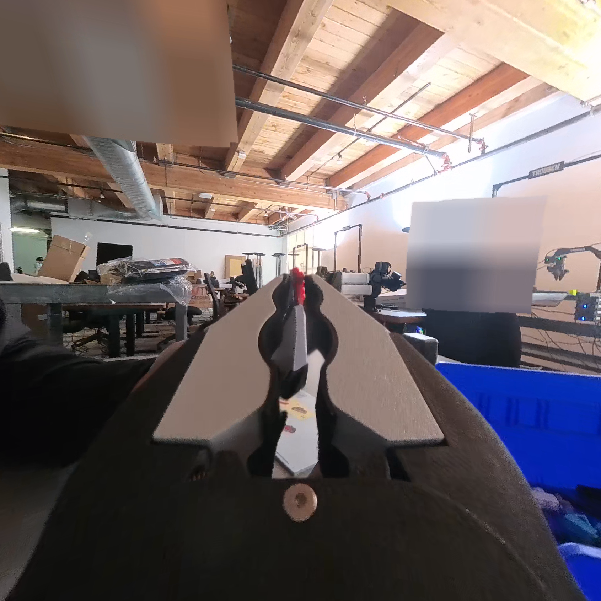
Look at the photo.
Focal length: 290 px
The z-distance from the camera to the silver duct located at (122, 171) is 412 centimeters.
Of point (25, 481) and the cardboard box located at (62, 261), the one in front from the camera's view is point (25, 481).
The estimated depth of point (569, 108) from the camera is 309 centimeters.
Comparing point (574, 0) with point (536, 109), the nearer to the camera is point (574, 0).
